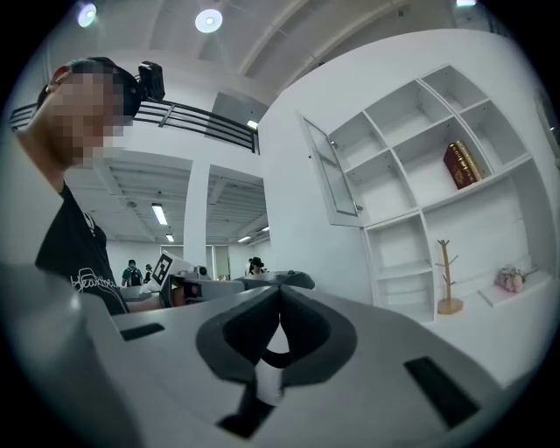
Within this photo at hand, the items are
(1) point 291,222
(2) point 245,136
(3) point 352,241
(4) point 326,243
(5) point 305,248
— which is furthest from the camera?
(2) point 245,136

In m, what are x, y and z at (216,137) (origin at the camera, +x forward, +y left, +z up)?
(1.914, 1.077, 1.439)

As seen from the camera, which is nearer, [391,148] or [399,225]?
[391,148]

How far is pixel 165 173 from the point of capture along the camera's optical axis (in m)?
1.687

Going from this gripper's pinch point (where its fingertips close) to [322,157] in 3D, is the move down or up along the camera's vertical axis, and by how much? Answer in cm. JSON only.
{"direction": "up", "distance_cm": 33.9}

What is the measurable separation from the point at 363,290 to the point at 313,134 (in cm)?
101.2

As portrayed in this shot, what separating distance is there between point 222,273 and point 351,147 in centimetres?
629.5

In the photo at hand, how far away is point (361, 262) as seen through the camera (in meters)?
0.796

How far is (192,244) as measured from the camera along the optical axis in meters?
1.069

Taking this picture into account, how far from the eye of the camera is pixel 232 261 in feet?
17.959

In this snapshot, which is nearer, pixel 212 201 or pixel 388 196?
pixel 388 196

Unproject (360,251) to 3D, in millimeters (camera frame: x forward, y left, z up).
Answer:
(809, -554, -202)

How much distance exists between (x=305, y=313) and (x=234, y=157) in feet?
6.556

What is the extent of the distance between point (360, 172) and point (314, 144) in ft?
1.154

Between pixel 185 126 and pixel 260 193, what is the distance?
1.854 meters

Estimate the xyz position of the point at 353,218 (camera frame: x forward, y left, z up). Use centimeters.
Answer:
(53.6, -32.6, 1.6)

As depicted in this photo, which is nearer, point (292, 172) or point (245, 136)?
point (292, 172)

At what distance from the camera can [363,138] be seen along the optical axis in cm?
77.4

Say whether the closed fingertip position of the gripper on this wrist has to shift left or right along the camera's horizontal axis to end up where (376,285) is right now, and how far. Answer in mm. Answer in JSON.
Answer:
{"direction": "right", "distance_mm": 466}

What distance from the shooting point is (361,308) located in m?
0.064

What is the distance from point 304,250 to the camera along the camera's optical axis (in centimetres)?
120.5

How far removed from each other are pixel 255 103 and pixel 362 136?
333.5 cm

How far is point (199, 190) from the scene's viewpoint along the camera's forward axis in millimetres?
1259

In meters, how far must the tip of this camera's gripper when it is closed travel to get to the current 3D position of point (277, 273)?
0.858

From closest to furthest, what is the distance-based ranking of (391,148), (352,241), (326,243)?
(391,148)
(352,241)
(326,243)

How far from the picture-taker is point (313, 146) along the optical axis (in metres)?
0.533

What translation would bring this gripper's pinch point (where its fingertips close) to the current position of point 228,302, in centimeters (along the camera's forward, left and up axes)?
(-3.0, 2.7, 0.0)
